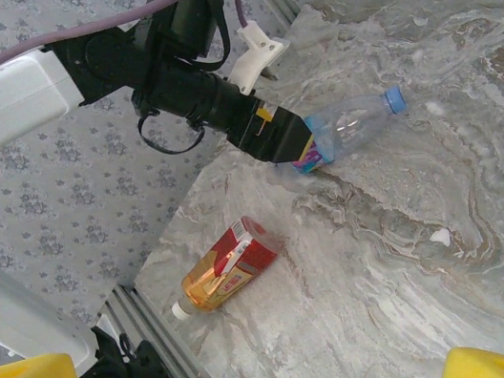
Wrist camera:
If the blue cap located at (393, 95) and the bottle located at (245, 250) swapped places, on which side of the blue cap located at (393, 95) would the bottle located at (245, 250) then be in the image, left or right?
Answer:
right
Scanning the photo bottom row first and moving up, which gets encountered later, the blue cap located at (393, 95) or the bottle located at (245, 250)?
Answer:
the blue cap
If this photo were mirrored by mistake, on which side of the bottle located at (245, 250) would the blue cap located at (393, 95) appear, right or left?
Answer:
left
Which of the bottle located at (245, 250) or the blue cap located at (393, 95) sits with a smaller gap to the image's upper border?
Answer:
the blue cap
